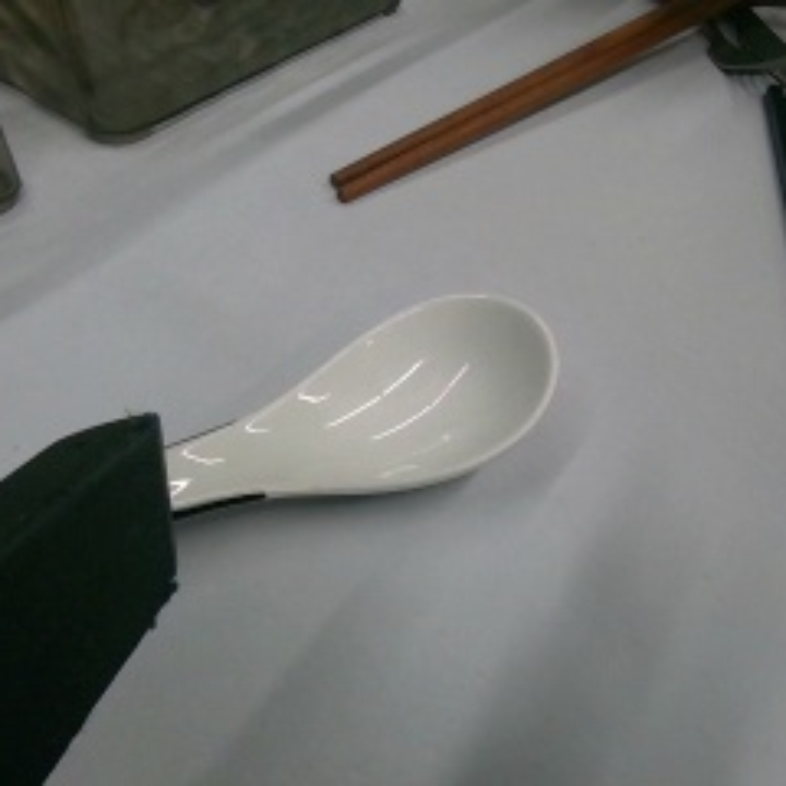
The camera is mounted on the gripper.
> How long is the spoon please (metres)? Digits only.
0.069
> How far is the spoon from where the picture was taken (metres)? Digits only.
0.152
